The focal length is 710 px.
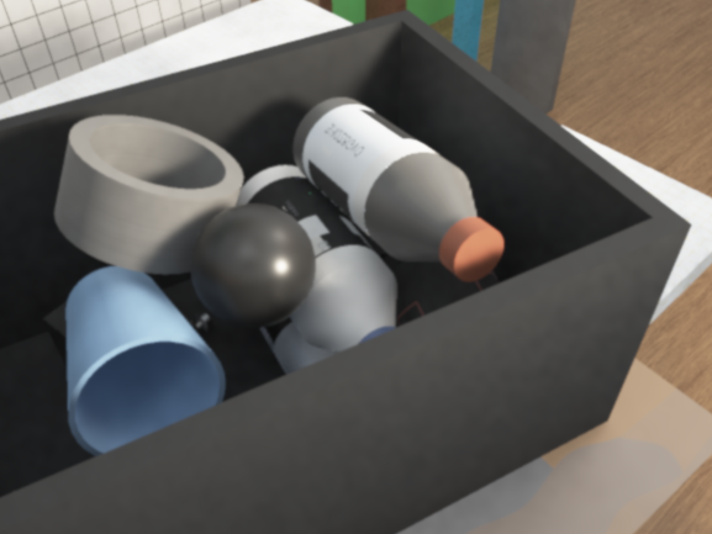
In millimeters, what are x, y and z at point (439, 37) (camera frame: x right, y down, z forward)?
(56, -153, 470)

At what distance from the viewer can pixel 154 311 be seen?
356 mm

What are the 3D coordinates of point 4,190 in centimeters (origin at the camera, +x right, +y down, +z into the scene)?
(-21.4, -4.7, 42.7)

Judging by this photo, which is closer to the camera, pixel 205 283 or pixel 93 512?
pixel 93 512

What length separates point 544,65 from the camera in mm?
2099

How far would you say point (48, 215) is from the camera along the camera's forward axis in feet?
1.483

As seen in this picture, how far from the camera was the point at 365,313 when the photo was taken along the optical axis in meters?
0.386

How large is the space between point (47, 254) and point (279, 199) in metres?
0.165

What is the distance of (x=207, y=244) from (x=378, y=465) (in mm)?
137

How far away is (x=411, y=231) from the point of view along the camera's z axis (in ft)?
1.192

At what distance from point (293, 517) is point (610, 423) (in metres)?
0.229

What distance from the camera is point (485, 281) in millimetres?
431

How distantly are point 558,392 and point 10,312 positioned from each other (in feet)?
1.196

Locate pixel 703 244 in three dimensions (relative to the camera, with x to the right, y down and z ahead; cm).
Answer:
(27.9, -1.8, 57.1)

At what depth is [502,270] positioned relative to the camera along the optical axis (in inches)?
19.11

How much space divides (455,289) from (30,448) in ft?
0.936

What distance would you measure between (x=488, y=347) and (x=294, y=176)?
19.9 centimetres

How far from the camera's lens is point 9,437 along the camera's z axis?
45.2cm

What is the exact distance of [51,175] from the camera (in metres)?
0.435
